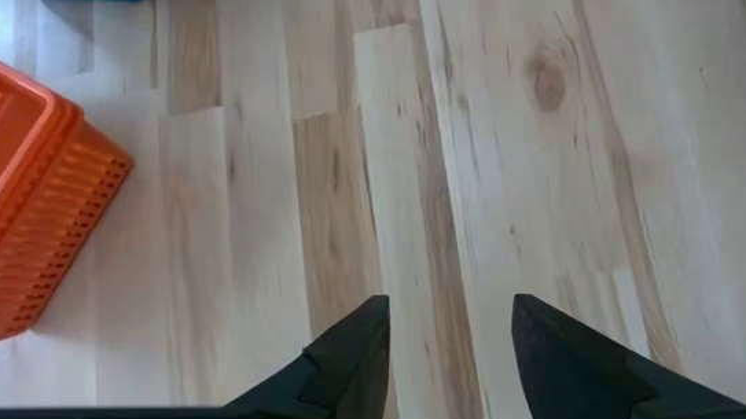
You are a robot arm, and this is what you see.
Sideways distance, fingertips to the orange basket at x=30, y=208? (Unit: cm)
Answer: left: 21.3cm
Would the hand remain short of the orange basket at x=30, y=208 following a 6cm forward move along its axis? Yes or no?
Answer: yes
